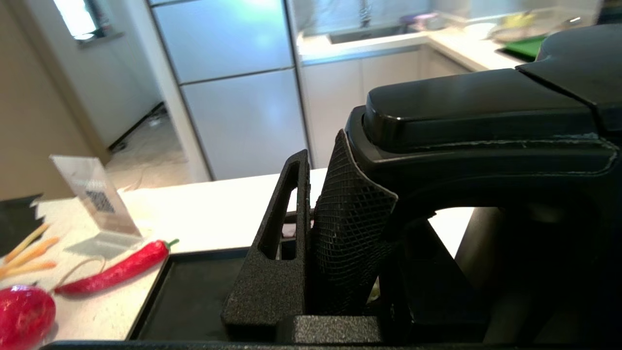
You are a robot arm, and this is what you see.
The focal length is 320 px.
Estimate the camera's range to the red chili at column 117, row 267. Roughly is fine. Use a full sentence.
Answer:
The camera is separated from the red chili at column 117, row 267 by 44 centimeters.
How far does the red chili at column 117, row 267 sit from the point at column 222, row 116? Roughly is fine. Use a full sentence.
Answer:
The real-world distance between the point at column 222, row 116 and the red chili at column 117, row 267 is approximately 144 centimeters.
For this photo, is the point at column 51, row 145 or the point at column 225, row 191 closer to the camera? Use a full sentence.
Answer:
In this photo, of the point at column 51, row 145 and the point at column 225, row 191, the one closer to the camera is the point at column 225, row 191.
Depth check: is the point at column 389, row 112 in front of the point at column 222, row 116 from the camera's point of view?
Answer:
yes
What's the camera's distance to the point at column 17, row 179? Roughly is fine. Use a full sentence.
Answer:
Seen from the camera, the point at column 17, row 179 lies at a depth of 201 centimeters.
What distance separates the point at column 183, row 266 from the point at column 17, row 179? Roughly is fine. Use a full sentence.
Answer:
The point at column 183, row 266 and the point at column 17, row 179 sit about 231 centimeters from each other.
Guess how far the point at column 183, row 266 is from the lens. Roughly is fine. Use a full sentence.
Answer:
Measured from the camera, the point at column 183, row 266 is 46 centimeters away.
